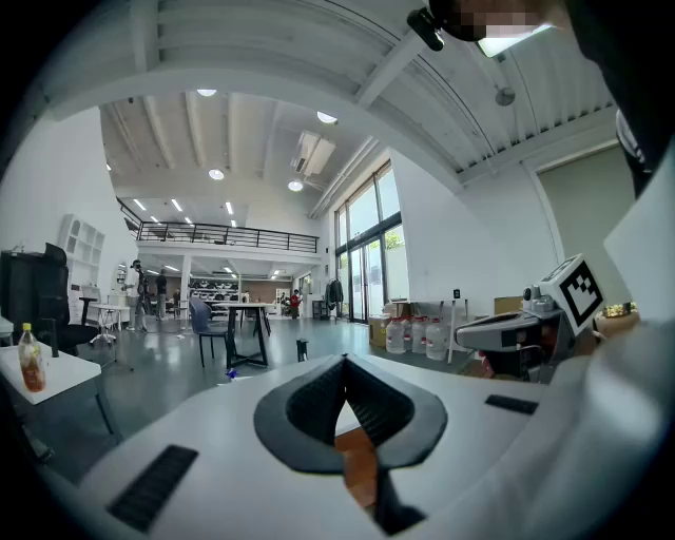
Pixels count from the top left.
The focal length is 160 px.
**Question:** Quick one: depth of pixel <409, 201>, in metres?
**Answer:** About 2.84 m from the camera.

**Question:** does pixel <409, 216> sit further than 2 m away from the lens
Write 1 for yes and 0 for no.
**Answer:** 1

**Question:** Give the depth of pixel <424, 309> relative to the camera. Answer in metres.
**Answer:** 2.28 m.

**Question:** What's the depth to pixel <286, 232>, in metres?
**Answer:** Around 6.46 m.

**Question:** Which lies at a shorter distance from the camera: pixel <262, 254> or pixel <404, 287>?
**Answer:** That's pixel <404, 287>.

